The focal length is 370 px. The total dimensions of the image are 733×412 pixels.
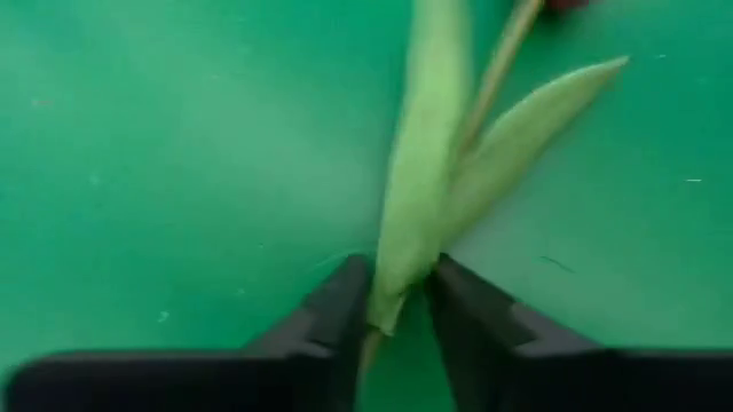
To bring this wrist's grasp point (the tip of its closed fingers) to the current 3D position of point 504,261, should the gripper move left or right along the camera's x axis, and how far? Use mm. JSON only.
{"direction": "right", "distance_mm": 30}

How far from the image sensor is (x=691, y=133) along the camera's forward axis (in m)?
0.117

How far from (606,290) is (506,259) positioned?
32 millimetres

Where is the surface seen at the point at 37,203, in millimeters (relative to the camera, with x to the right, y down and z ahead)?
(-103, -1, 116)

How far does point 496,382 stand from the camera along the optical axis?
6.7 cm

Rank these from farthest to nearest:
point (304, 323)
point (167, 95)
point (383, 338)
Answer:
1. point (167, 95)
2. point (383, 338)
3. point (304, 323)

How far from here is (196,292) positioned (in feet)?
0.365

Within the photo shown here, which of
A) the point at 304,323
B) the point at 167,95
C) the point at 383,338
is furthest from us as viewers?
the point at 167,95

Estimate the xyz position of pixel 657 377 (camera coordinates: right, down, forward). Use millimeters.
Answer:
(28, 16, 35)

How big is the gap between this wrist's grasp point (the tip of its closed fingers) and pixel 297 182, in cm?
4.2

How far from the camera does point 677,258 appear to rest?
0.363 ft

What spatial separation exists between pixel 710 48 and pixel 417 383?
142 millimetres

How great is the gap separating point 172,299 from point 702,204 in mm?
164

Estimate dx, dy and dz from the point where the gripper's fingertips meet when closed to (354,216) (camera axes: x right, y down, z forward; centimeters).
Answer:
(-1.4, -1.5, 0.6)

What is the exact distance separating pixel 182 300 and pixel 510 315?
0.303ft

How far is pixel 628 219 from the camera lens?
0.113m

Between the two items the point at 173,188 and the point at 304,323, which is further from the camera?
the point at 173,188

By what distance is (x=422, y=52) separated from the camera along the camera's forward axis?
113 mm

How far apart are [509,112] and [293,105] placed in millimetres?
66

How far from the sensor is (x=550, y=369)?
1.98 inches

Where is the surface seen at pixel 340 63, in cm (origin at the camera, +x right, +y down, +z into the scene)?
(-0.8, -4.7, 12.2)

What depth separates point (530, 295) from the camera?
10.7cm

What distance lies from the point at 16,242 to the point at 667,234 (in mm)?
199

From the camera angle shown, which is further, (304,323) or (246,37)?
(246,37)

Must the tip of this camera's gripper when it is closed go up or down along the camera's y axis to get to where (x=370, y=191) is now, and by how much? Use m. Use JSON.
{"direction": "up", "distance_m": 0.023}

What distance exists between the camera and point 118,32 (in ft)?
0.411

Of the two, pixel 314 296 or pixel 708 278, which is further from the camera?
pixel 708 278
